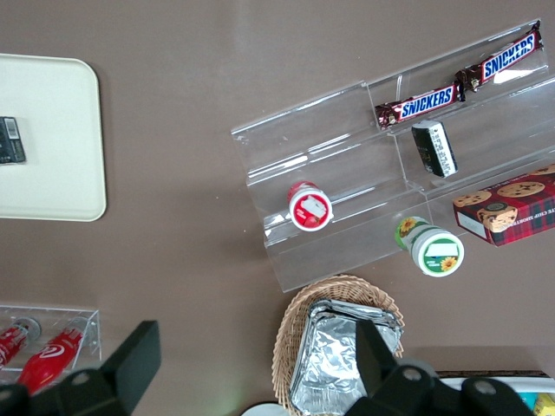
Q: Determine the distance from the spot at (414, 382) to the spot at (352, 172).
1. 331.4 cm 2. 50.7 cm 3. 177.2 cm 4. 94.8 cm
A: 2
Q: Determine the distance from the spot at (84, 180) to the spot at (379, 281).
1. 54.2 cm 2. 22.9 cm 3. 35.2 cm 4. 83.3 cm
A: 1
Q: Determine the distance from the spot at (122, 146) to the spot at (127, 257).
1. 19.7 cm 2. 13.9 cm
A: 1
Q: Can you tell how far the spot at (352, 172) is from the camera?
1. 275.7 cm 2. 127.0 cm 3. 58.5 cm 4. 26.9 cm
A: 3
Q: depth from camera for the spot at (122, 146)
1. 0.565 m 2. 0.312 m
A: 1
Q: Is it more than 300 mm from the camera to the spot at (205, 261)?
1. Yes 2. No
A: 1
